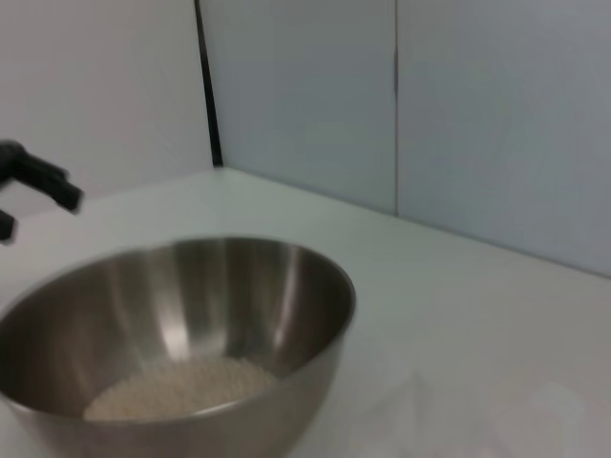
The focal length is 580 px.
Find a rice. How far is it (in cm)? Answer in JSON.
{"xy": [182, 386], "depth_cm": 42.5}
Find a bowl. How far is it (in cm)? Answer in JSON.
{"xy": [192, 287], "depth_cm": 46.0}
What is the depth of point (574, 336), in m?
0.470
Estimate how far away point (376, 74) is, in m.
0.679
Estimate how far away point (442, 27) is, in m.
0.595
